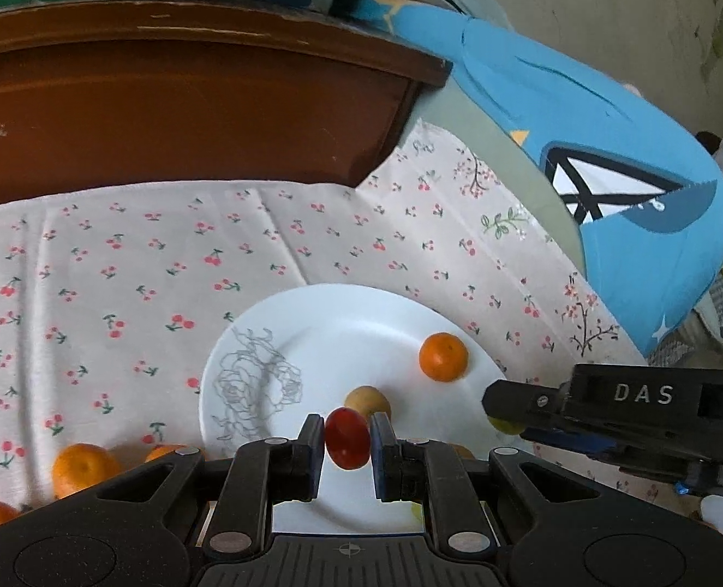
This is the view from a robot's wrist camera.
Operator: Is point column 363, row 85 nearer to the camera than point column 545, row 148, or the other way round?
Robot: point column 545, row 148
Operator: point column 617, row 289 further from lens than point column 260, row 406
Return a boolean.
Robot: true
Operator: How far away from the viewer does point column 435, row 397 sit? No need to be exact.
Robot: 26 cm
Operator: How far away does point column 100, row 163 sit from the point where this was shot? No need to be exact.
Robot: 28 cm
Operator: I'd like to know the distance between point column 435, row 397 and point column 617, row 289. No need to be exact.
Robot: 15 cm
